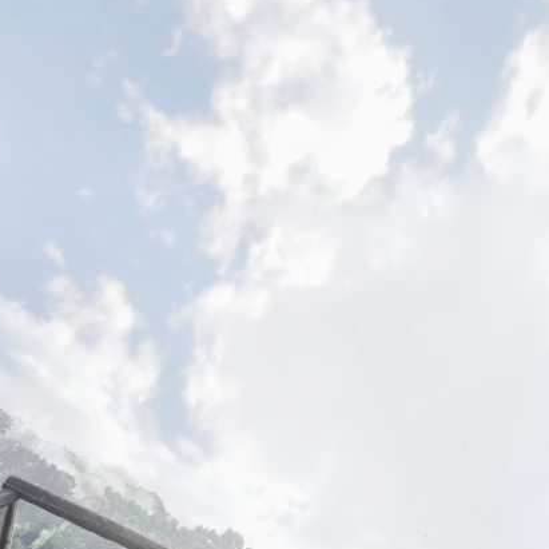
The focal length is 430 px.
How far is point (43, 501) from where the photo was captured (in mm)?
11608

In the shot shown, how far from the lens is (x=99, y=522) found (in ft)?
36.9

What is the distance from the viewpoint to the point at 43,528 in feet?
127

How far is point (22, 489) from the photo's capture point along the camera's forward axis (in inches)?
464

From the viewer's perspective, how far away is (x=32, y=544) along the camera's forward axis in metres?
34.9

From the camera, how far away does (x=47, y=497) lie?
11.7m
